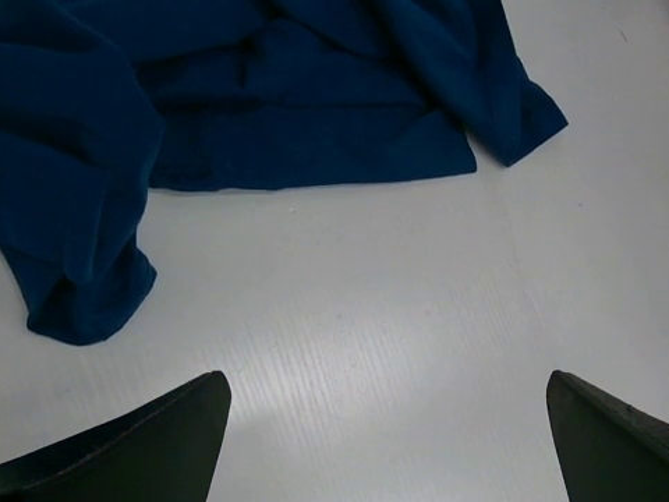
From the fingertips, the distance to the blue cloth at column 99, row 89 comes to 21.3cm.
